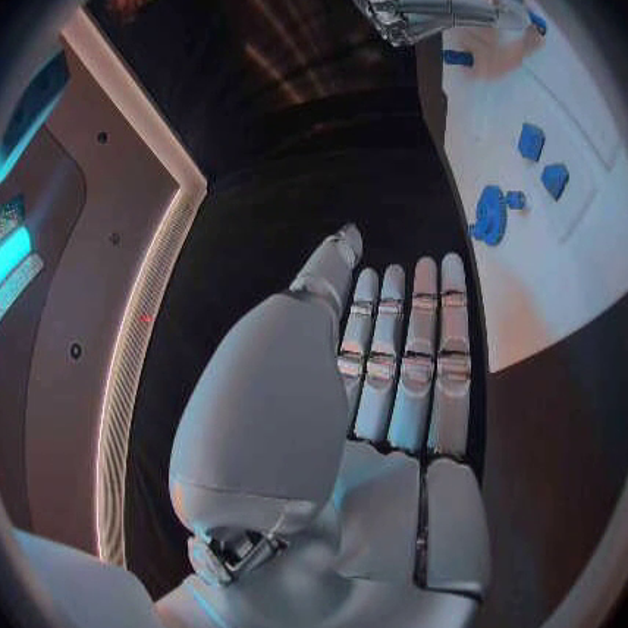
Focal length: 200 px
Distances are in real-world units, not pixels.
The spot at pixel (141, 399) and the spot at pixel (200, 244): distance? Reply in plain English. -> Somewhere around 3.9 feet.
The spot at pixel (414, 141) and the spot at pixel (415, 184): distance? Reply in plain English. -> Somewhere around 0.8 feet.
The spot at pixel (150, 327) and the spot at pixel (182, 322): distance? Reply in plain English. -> Somewhere around 1.8 feet.
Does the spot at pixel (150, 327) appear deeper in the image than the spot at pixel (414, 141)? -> yes
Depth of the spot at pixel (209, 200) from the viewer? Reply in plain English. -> Around 5.1 feet.
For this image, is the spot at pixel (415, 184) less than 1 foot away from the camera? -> no
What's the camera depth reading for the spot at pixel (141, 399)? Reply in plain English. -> The camera is 4.1 feet from the spot at pixel (141, 399).
